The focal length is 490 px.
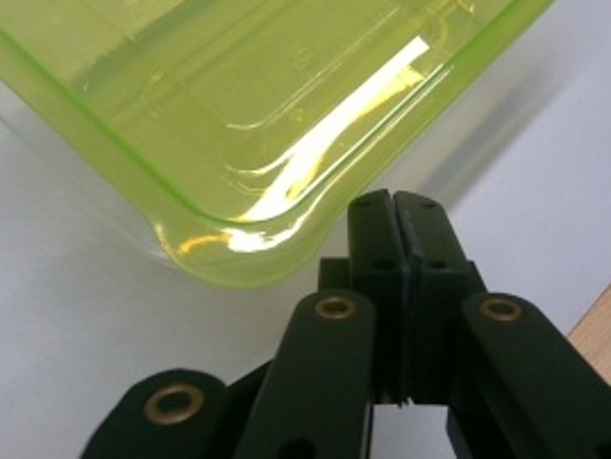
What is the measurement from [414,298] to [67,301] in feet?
0.32

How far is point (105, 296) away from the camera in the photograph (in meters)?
0.14

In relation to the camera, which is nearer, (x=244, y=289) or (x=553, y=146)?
(x=244, y=289)

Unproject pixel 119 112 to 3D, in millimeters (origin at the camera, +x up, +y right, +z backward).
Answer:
(36, -57, -159)

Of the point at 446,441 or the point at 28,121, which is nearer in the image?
the point at 446,441

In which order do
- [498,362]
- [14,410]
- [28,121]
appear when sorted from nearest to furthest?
[498,362] < [14,410] < [28,121]

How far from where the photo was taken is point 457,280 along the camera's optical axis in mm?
80

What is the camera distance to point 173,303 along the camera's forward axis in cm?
13.8

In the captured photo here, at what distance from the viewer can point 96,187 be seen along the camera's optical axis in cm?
14.9

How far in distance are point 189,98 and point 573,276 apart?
0.13 m

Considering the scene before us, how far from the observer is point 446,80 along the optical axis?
0.17 metres

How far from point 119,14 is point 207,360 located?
0.12 metres

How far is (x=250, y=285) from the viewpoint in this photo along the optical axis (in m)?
0.14

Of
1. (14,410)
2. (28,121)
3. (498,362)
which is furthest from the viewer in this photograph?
(28,121)

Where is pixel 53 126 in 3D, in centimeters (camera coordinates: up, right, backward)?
(3.0, -7.3, -15.4)

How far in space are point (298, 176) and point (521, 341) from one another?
99 millimetres

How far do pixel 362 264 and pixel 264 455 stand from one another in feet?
0.13

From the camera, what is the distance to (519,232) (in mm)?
150

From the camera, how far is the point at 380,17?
0.18 meters

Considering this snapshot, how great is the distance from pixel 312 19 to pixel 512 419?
15.6 centimetres

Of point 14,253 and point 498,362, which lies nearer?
point 498,362

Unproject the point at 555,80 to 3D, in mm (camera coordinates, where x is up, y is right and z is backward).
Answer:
(54, 91, -172)

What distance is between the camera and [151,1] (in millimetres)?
175
